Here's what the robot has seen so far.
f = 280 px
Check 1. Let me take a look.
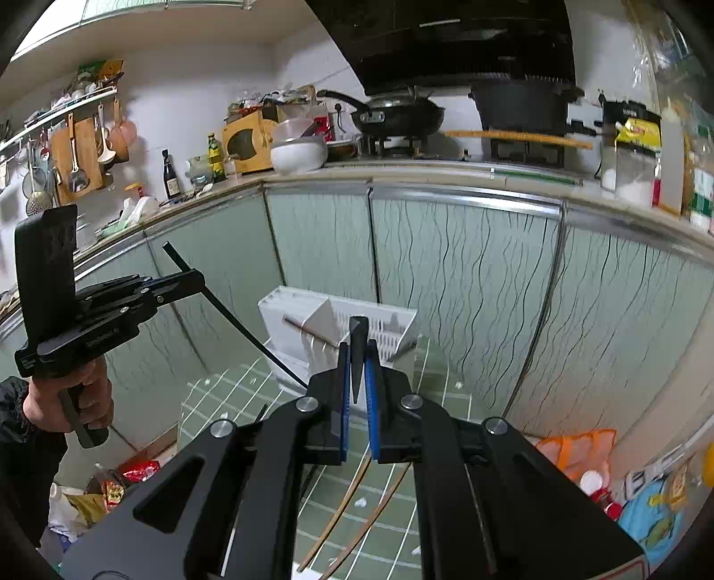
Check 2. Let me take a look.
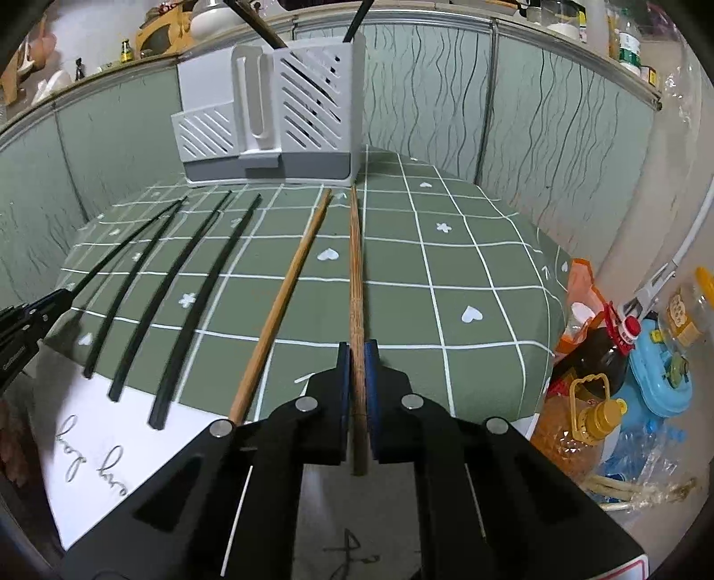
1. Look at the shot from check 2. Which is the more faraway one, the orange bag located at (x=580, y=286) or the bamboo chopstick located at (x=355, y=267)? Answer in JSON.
{"estimate": "orange bag"}
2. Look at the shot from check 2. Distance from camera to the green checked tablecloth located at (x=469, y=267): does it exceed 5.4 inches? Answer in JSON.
{"estimate": true}
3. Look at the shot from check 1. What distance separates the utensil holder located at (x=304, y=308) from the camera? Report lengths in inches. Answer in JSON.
{"estimate_in": 15.6}
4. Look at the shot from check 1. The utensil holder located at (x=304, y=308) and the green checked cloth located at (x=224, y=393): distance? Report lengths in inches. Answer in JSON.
{"estimate_in": 10.9}
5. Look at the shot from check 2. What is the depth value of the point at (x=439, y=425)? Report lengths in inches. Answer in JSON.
{"estimate_in": 2.7}
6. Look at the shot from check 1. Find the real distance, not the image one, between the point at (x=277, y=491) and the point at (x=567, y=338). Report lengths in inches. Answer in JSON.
{"estimate_in": 24.9}
